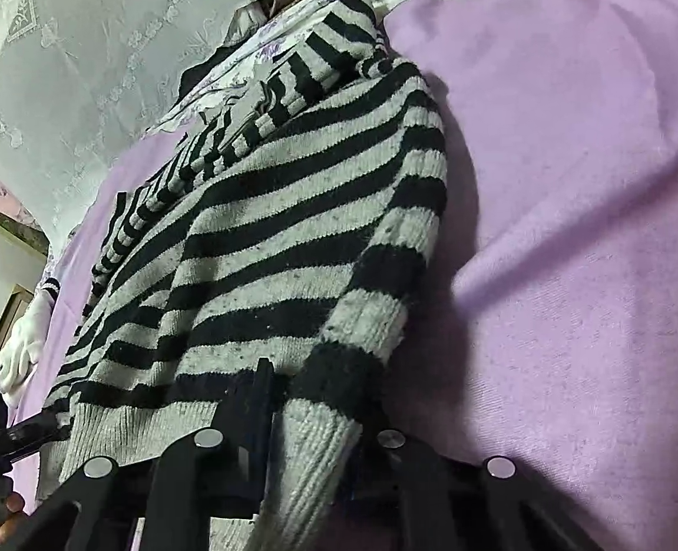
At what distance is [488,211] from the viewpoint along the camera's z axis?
4.45 inches

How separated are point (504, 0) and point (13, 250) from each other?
2370 millimetres

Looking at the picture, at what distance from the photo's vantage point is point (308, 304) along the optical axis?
13.6 cm

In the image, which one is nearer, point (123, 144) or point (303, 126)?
point (303, 126)

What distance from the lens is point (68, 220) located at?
1.091m

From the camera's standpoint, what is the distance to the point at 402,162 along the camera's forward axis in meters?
0.126

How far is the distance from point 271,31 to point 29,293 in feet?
6.484

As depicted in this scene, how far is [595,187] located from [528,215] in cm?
2.5

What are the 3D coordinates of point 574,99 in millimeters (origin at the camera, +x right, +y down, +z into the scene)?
(94, -67, 106)

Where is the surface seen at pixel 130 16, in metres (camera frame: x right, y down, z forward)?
(-0.460, -0.605, 0.566)

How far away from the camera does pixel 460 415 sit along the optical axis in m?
0.091

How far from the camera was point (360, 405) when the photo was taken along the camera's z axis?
0.279 feet

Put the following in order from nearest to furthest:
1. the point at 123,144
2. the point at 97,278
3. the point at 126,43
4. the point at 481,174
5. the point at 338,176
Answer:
1. the point at 481,174
2. the point at 338,176
3. the point at 97,278
4. the point at 126,43
5. the point at 123,144

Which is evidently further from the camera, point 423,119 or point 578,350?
point 423,119

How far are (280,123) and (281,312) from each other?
0.533 feet

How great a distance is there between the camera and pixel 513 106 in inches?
4.98

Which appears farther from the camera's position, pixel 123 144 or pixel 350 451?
pixel 123 144

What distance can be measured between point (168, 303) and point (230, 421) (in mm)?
119

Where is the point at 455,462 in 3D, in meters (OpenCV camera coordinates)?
(0.031, 0.047, 0.080)

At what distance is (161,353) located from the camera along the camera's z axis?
0.553 feet

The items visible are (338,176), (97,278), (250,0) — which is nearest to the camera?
(338,176)

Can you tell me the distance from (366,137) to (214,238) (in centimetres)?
9.7

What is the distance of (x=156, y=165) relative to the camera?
0.499 metres
